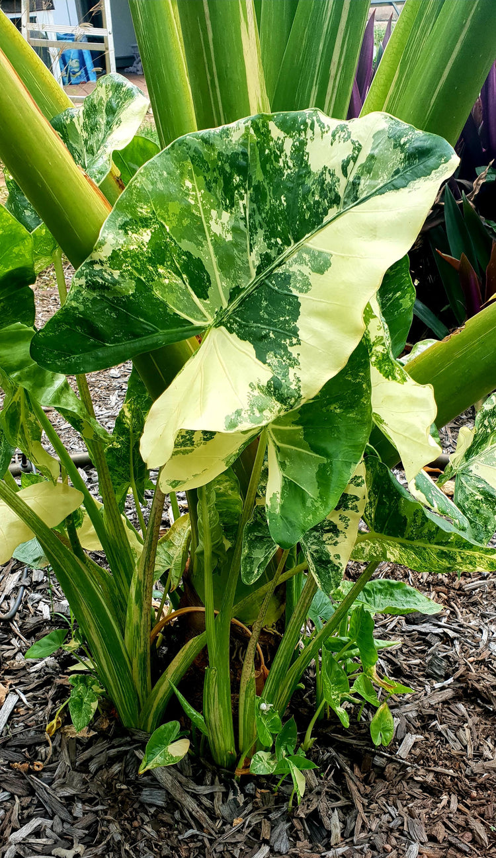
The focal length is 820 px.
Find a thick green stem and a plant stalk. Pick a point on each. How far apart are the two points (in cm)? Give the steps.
Thick green stem: pixel (221, 641), depth ≈ 88.1 cm
Plant stalk: pixel (143, 603), depth ≈ 92.9 cm
Gap in the image plane ≈ 9.5 cm
Depth gap = 92.9 - 88.1 = 4.8 cm
Straight-line distance = √(gap in the image plane² + depth gap²) = √(9.5² + 4.8²) = 10.6 cm
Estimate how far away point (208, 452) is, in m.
0.699
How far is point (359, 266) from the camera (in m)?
0.595
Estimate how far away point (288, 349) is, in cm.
61.6
